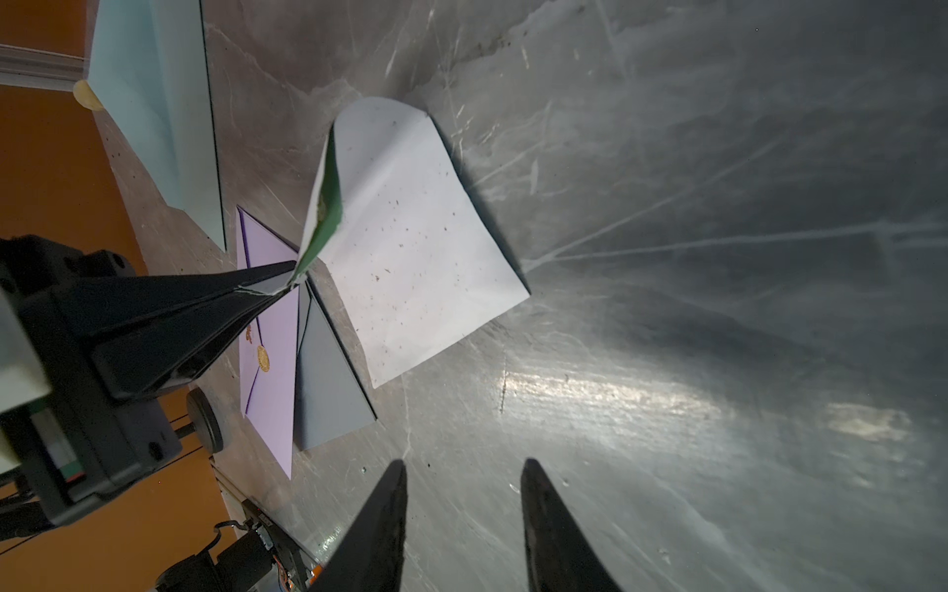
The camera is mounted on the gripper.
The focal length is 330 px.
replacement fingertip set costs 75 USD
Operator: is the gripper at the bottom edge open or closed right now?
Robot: it's open
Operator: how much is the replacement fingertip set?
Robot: The replacement fingertip set costs 75 USD.
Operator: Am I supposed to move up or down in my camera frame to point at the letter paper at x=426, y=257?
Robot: up
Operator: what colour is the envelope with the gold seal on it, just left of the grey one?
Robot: light purple
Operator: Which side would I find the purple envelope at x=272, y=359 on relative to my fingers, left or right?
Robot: left
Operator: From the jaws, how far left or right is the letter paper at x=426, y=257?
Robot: 0.020 metres left
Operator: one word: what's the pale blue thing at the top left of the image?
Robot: envelope
